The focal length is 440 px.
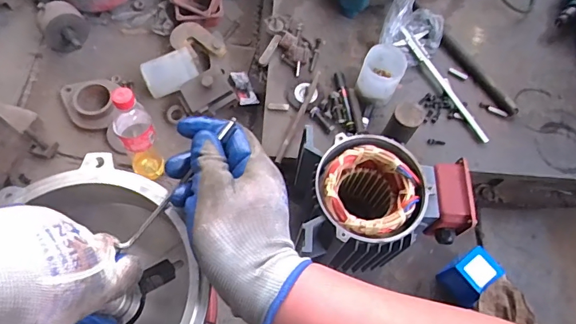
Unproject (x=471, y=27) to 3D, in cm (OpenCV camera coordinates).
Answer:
(39.8, -29.2, 95.0)

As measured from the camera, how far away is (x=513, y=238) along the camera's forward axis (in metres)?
0.844

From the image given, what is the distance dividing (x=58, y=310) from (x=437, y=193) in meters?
0.514

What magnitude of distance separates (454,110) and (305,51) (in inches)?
12.51

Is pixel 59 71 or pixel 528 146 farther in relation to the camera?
pixel 59 71

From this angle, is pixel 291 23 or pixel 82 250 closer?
pixel 82 250

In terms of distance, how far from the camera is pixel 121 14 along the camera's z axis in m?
1.007

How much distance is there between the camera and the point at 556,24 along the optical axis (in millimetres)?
964

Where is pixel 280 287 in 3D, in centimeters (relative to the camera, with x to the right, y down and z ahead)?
(-0.5, 8.5, 29.6)

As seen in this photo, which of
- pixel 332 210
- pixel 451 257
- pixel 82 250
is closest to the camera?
pixel 82 250

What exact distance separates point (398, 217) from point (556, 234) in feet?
1.538

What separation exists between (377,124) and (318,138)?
0.416 ft

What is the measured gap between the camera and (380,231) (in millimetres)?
618

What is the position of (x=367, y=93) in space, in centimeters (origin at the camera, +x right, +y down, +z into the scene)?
(14.8, -12.8, 81.7)

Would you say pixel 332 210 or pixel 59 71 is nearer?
pixel 332 210

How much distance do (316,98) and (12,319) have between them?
655mm

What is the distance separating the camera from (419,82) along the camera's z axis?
0.888 m

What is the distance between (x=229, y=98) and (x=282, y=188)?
0.619 m

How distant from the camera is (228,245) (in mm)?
304

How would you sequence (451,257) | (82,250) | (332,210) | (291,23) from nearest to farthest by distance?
1. (82,250)
2. (332,210)
3. (451,257)
4. (291,23)

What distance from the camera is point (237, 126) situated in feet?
1.207

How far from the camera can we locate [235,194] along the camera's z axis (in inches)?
12.38

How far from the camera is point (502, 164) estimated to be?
820mm
